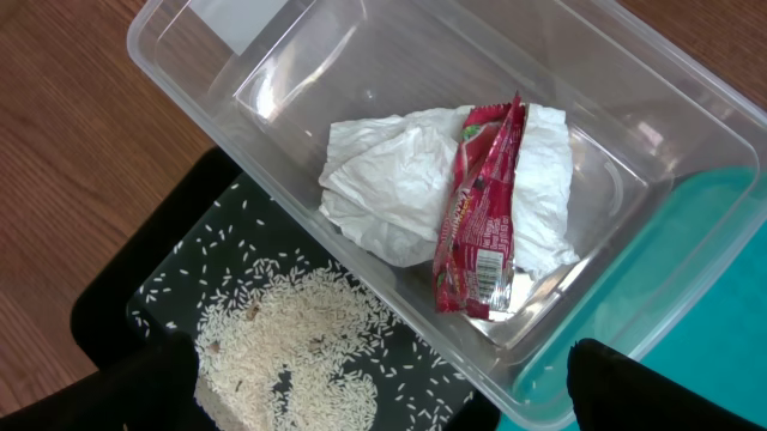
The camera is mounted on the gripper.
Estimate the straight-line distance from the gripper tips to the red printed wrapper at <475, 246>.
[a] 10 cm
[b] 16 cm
b
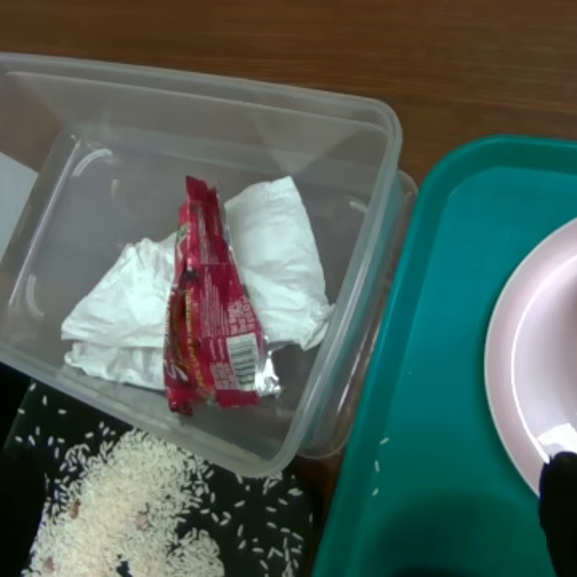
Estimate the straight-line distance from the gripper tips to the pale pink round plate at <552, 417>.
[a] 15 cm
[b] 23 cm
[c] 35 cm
b
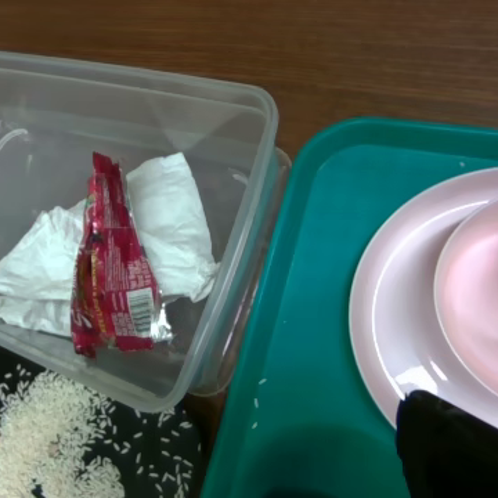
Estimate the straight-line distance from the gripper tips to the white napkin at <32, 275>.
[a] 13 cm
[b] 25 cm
b
